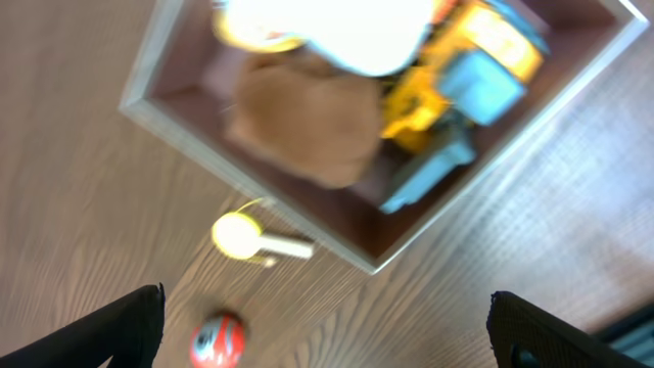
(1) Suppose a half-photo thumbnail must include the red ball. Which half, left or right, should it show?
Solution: left
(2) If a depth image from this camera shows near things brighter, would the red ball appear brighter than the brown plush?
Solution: no
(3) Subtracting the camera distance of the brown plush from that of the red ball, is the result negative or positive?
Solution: positive
